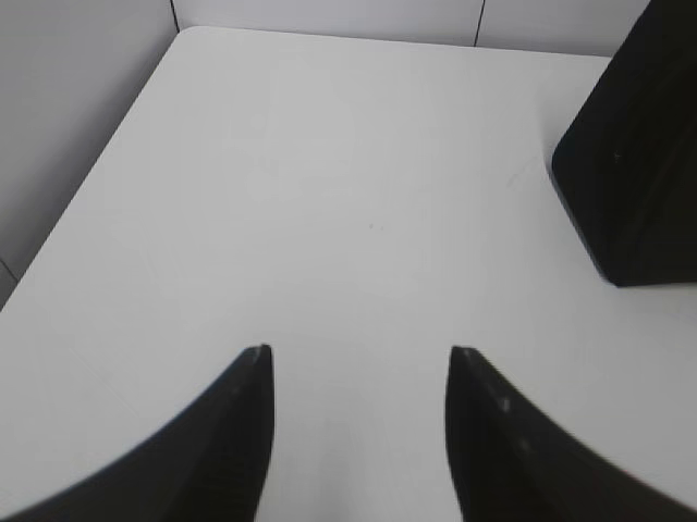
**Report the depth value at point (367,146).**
Roughly 0.542 meters.

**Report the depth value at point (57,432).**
Roughly 0.342 meters.

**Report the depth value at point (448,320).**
Roughly 0.408 meters.

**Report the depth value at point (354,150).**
Roughly 0.537 meters.

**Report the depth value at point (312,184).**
Roughly 0.502 meters.

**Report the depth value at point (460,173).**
Roughly 0.518 meters.

